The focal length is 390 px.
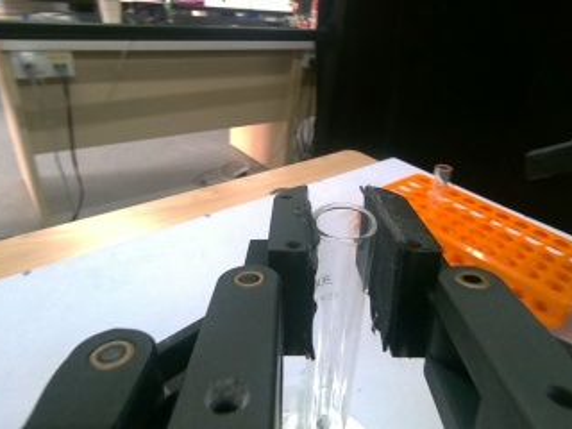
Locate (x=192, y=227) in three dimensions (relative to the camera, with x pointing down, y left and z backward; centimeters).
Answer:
(1.6, 11.3, -47.3)

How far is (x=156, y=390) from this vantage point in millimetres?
62

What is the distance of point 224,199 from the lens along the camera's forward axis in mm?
580

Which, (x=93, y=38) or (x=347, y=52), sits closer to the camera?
(x=93, y=38)

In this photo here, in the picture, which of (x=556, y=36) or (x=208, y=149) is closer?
(x=556, y=36)

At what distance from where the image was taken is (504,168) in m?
1.13

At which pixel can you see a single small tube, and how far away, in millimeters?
[440,176], 412 millimeters

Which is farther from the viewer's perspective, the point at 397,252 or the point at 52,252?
the point at 52,252

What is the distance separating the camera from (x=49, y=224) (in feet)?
5.12

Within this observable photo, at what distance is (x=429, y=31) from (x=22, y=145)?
4.735ft

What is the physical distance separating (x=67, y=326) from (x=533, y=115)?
1.17 meters

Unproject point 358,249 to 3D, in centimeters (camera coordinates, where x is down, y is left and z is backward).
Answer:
(0.8, -1.6, -8.7)

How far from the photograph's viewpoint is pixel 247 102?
182.5cm

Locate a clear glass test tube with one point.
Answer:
(338, 295)

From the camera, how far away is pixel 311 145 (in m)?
1.69

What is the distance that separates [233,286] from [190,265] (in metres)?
0.35

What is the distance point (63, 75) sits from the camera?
1323 mm

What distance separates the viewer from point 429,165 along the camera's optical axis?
4.439ft

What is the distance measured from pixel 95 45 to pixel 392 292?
148.7 centimetres
